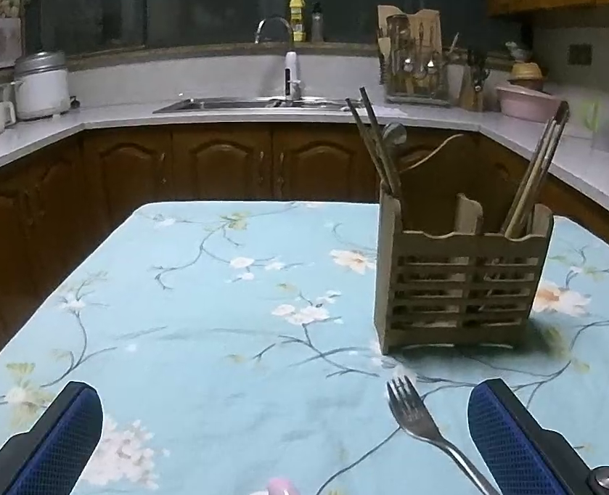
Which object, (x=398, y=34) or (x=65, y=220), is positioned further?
(x=398, y=34)

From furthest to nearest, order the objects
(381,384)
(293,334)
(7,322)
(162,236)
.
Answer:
1. (7,322)
2. (162,236)
3. (293,334)
4. (381,384)

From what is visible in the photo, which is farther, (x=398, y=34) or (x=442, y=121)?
(x=398, y=34)

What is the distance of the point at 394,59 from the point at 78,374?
1.858 metres

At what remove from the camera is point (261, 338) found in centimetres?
43.7

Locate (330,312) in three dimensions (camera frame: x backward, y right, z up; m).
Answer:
(-0.481, 0.028, -0.069)

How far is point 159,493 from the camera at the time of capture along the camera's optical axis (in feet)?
0.879

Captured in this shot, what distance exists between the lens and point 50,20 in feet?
6.282

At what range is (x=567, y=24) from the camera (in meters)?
1.598

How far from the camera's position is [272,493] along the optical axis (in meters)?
0.277

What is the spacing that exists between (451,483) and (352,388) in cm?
12.5

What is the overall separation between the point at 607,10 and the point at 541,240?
4.201 feet

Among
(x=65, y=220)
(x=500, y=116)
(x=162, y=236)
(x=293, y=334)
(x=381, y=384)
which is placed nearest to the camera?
(x=381, y=384)

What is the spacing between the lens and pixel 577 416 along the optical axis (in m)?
0.329

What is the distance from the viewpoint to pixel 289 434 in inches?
12.85

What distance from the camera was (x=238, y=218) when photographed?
0.704m

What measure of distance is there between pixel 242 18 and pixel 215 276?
6.170 ft

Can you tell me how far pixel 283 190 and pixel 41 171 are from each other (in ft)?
2.790

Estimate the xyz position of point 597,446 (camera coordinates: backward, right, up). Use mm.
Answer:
(-294, 249, -164)

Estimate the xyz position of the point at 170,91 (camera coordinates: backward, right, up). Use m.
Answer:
(-1.997, -0.626, 0.742)

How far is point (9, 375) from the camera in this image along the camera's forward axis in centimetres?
35.6

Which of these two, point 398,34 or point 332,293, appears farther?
point 398,34

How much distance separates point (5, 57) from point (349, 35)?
1.750m
